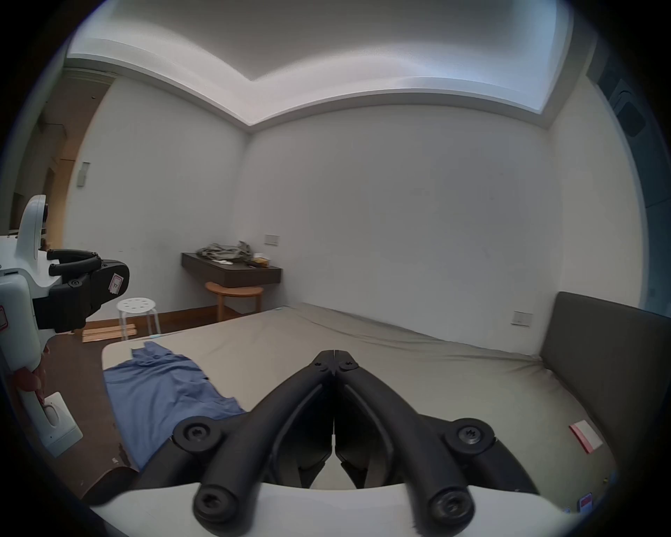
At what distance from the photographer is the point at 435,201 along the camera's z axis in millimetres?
1232

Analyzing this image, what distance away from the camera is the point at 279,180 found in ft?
5.95

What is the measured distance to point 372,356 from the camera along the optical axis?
0.92 metres

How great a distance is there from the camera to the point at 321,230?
1.62 meters

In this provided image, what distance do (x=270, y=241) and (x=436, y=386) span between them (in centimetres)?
177.0

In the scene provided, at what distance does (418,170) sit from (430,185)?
0.507ft

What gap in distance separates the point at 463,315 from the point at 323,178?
153.6 centimetres

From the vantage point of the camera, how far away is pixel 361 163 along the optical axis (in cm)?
145.6

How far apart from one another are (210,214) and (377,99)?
2059mm

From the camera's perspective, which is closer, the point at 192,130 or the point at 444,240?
the point at 444,240

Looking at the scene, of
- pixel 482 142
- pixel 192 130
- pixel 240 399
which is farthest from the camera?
pixel 192 130

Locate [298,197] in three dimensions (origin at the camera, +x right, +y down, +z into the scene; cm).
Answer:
(-33.4, -65.4, 171.2)

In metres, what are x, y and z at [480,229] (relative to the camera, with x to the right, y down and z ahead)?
(0.985, -0.268, 1.103)

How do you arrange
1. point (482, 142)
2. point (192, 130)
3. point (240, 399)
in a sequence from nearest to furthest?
1. point (240, 399)
2. point (482, 142)
3. point (192, 130)

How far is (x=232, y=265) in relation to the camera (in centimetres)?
148.8

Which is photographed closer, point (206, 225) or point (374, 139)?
point (374, 139)

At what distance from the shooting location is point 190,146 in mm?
1449

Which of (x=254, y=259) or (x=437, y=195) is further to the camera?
(x=254, y=259)

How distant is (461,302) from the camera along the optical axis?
3.817 feet

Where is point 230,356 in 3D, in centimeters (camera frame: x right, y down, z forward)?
(-43.5, 36.2, 69.6)

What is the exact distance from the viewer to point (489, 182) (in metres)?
1.05

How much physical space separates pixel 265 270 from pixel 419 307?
4.117 ft

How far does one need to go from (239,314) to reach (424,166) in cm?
226.5
